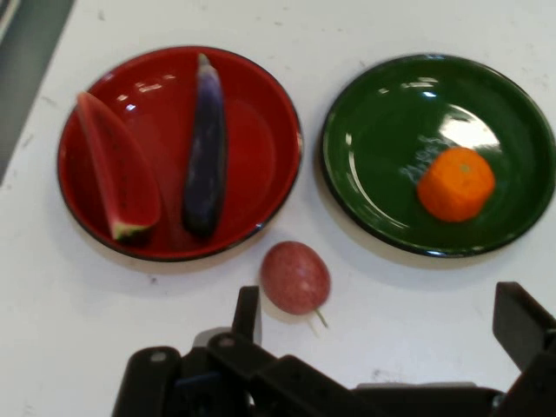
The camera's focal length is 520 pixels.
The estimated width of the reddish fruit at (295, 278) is 6.6 cm.
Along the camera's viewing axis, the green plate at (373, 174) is 53.2 cm out.
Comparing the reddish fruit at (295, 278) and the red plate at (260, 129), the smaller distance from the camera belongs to the reddish fruit.
